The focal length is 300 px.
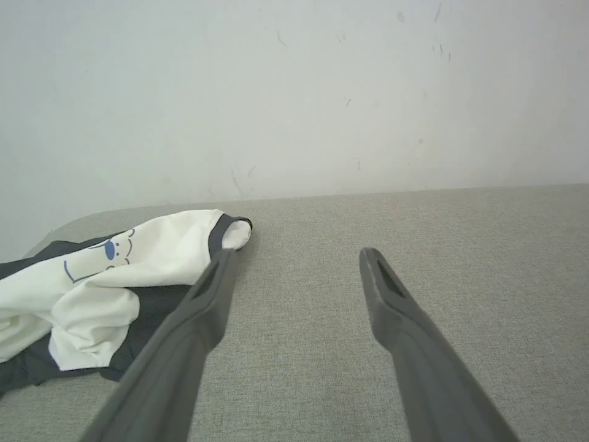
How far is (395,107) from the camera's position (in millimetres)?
564

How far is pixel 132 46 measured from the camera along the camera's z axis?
510 millimetres

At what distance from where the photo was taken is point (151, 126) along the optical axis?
1.916ft

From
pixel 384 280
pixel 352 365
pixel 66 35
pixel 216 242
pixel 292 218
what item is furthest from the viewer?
pixel 66 35

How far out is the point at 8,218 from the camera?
0.692 m

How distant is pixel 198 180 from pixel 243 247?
0.330 m

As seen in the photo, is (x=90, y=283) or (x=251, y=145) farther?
(x=251, y=145)

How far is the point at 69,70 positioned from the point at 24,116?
140 mm

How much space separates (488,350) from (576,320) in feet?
0.317

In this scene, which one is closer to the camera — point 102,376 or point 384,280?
point 384,280

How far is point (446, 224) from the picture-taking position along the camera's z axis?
0.387 metres

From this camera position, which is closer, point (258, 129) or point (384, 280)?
point (384, 280)

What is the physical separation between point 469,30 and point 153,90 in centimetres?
57.0

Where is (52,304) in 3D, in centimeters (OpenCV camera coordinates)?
(-18.6, 6.4, 23.6)

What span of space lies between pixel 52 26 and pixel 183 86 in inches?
8.87

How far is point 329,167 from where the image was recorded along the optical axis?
633 millimetres

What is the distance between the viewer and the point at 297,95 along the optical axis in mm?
553

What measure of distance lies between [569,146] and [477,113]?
9.66 inches

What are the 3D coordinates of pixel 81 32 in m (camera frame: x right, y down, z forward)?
(-0.356, -0.314, 0.496)

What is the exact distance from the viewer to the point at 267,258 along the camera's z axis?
13.79 inches

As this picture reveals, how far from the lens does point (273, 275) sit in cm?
32.3

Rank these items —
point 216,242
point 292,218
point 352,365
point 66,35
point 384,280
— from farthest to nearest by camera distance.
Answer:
point 66,35 > point 292,218 > point 216,242 > point 352,365 > point 384,280

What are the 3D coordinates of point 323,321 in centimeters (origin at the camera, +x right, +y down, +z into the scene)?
(2.5, 9.0, 26.9)
